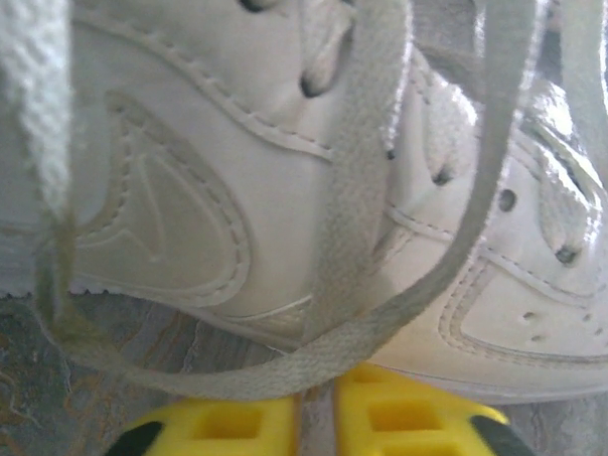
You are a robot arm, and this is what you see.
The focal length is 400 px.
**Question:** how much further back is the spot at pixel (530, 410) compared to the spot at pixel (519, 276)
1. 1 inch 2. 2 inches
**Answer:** 2

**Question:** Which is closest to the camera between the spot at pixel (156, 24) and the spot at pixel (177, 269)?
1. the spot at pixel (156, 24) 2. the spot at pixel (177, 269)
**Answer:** 1

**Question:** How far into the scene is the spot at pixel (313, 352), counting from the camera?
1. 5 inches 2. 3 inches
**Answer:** 2

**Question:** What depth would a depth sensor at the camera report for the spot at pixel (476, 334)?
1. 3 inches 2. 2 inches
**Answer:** 1

